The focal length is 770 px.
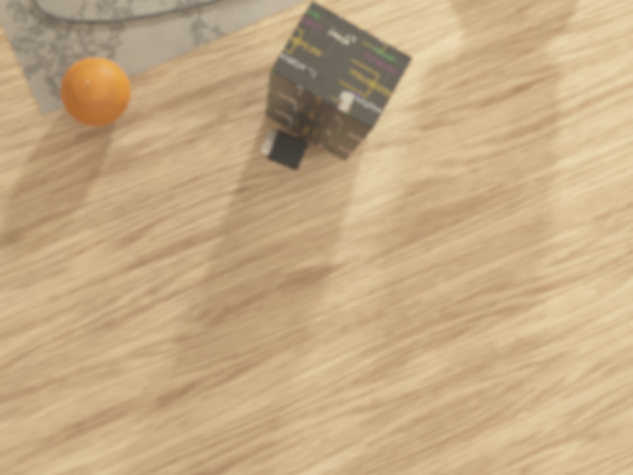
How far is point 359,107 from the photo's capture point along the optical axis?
1.867ft

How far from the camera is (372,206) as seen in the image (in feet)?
2.414

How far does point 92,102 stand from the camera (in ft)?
2.173

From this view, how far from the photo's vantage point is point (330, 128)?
638 mm

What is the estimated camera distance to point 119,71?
677mm

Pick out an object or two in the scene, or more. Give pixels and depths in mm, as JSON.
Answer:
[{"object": "plug", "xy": [285, 149], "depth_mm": 720}, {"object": "box", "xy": [332, 81], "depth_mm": 568}]
